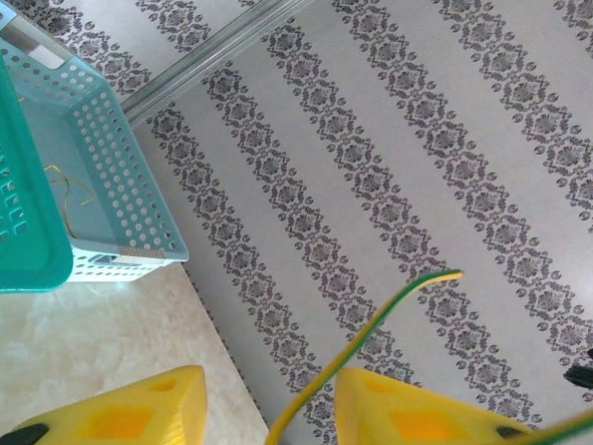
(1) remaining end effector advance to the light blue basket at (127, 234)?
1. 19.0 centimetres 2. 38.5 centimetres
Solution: 2. 38.5 centimetres
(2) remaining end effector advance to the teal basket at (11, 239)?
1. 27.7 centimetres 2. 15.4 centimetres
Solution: 2. 15.4 centimetres
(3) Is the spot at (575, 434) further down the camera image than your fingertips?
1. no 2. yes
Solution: 2. yes
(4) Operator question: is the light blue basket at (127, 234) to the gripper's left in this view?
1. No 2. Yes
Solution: 2. Yes
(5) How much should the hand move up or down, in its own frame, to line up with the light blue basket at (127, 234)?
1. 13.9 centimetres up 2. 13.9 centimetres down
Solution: 2. 13.9 centimetres down
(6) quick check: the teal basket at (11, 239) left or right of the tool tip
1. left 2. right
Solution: 1. left
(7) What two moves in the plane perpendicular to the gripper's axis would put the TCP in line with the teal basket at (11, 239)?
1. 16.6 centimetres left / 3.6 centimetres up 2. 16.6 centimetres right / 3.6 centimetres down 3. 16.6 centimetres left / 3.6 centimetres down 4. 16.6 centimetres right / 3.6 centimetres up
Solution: 3. 16.6 centimetres left / 3.6 centimetres down
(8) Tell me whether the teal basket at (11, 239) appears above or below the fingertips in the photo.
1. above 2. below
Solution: 1. above
